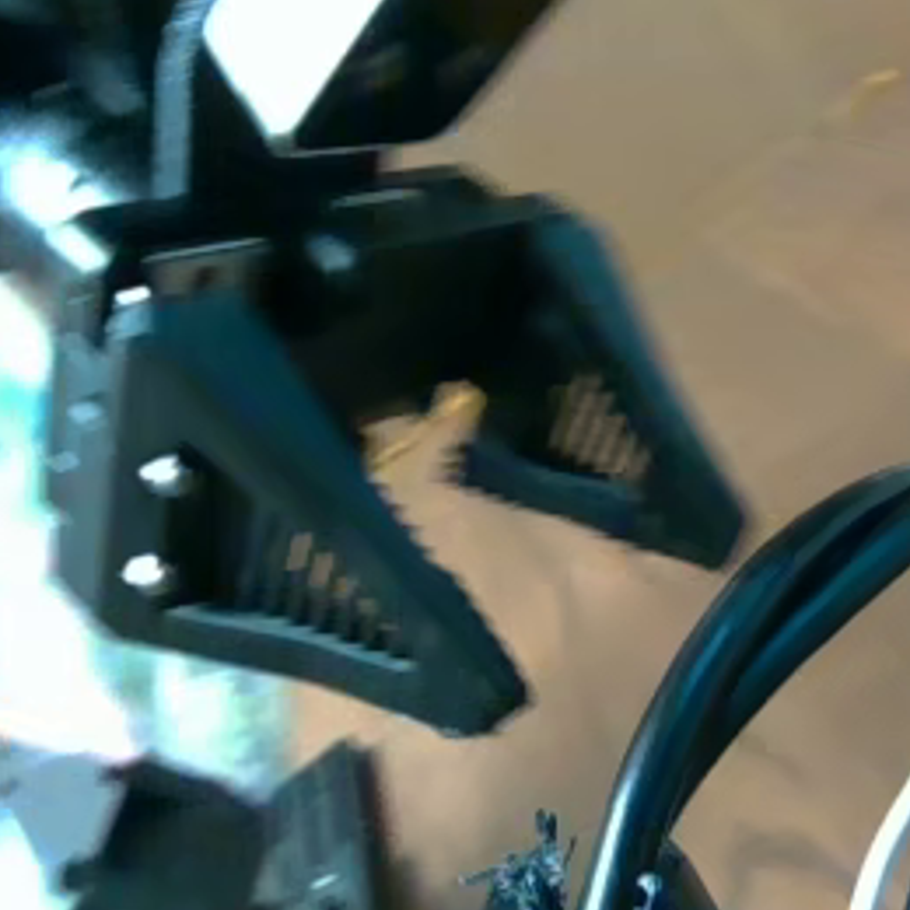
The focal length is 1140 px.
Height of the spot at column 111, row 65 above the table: 355 mm
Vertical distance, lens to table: 349 mm
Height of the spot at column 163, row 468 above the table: 307 mm
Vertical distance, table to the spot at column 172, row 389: 315 mm
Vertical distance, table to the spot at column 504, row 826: 0 mm
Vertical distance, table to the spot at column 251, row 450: 302 mm
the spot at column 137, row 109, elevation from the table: 346 mm
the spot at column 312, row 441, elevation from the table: 297 mm
